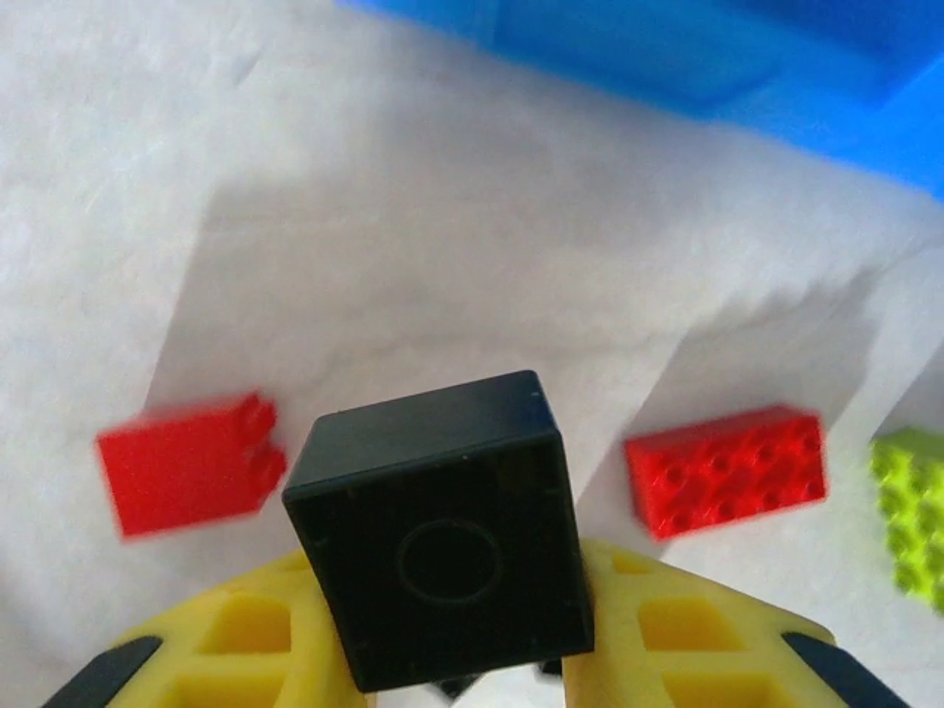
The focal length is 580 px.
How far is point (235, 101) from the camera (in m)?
0.179
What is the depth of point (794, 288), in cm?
20.8
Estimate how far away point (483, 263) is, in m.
0.194
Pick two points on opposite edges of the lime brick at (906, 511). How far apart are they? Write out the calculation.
Real span ≈ 6.4 cm
Opposite edges: (906, 428), (906, 593)
Span in the image = 593 − 428 = 165 px
